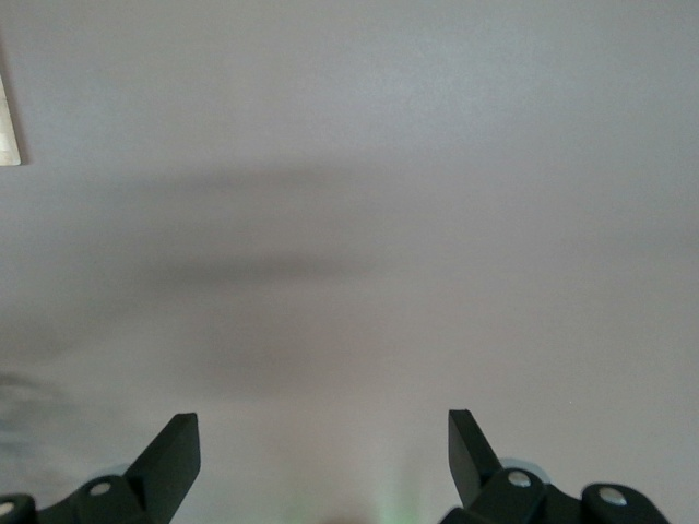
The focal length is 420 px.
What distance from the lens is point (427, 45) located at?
17.99 inches

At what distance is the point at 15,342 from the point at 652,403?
2.883 feet

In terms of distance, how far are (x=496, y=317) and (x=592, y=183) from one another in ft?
0.651

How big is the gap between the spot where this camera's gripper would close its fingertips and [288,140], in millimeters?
387

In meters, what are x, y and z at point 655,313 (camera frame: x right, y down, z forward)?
(0.396, 0.066, 0.546)

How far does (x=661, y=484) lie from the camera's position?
626mm

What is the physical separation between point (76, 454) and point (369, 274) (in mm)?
514

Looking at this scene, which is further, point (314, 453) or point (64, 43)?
point (314, 453)

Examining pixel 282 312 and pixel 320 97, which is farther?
pixel 282 312

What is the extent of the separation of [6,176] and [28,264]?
11.1 cm

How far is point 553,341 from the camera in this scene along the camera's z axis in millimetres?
560

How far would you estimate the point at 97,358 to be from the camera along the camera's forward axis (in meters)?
0.572

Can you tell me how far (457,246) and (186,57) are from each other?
37.9 cm

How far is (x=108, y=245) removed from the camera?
525mm

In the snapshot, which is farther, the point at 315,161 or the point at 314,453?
the point at 314,453

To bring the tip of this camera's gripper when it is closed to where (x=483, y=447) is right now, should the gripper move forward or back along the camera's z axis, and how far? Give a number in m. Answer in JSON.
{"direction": "back", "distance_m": 0.042}

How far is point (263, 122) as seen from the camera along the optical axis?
482 millimetres

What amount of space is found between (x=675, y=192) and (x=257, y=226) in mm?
505

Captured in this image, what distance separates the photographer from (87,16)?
1.484 feet

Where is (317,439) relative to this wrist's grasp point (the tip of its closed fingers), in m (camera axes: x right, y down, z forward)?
(-0.040, 0.194, 0.445)

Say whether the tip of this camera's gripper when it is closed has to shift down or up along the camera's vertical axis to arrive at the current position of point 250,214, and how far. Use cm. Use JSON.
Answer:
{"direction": "up", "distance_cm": 12.0}

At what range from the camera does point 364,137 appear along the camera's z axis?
48.6 centimetres

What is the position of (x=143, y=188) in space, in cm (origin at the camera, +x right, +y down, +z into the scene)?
(-25.0, -9.1, 50.5)

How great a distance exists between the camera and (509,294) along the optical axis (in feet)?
1.775

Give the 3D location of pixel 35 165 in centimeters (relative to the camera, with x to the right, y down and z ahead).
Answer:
(-37.6, -11.7, 49.7)
